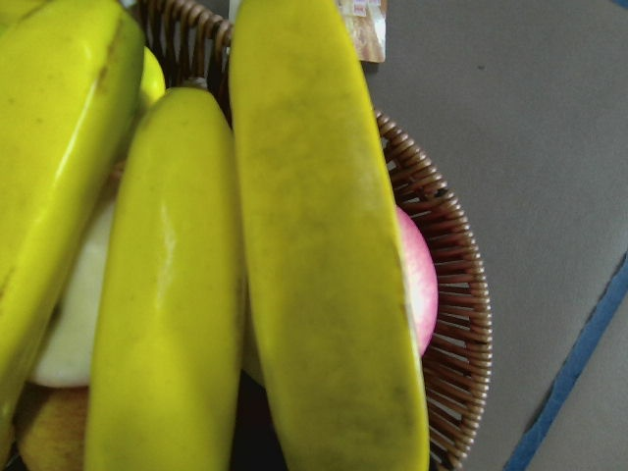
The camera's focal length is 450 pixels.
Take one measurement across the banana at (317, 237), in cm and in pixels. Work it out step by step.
True span ≈ 3.6 cm
Edges: (245, 249), (396, 225)
Span in pixels = √((396 - 245)² + (249 - 225)²) = 153 px
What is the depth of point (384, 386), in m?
0.09
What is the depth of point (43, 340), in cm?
14.1
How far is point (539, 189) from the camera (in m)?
0.22
